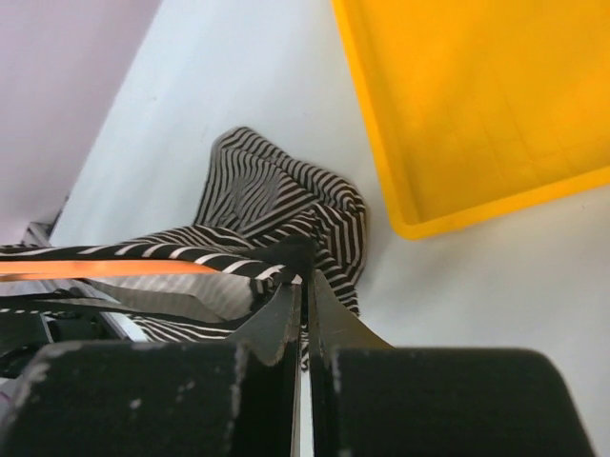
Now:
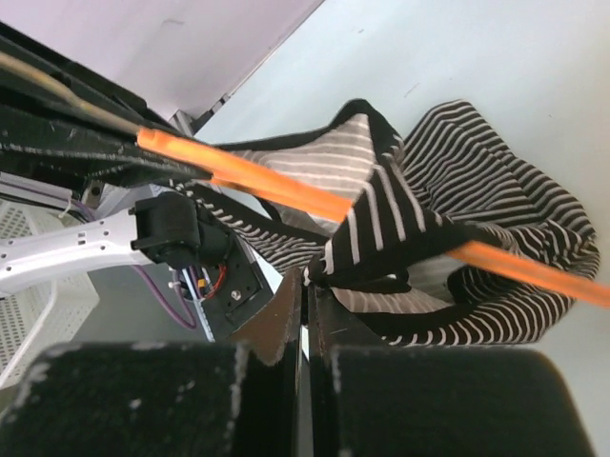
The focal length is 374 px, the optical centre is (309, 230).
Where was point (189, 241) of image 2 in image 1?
[33, 343]
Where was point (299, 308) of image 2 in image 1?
on the gripper
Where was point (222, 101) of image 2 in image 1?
[67, 198]
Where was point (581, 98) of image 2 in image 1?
[320, 92]
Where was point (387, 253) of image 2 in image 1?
moved
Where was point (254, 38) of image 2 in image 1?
[77, 134]
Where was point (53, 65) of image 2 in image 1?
moved
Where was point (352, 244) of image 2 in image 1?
moved
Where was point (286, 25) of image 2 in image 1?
[101, 113]
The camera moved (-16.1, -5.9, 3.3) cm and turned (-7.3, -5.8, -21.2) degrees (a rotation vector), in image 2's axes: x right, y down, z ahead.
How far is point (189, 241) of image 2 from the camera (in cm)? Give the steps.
In image 1: (33, 343)
Lens distortion: small
Corrected for the turn = (33, 343) rotated by (7.3, 5.8, 21.2) degrees = (78, 197)
Shift in x = 78 − 189 = -111 px
Pixels from centre = 78 − 309 = -231 px
Depth = (focal length × move right − pixels from centre × move ahead) ÷ shift = (374 × (-16.1) − (-231) × 3.3) ÷ (-111) = (-6021.4 − (-762.3)) ÷ (-111) = -5259.1 ÷ (-111) = 47.4 cm
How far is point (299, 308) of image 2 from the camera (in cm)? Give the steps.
In image 1: it moves with the camera, so can't triangulate
Depth ≈ 10.0 cm
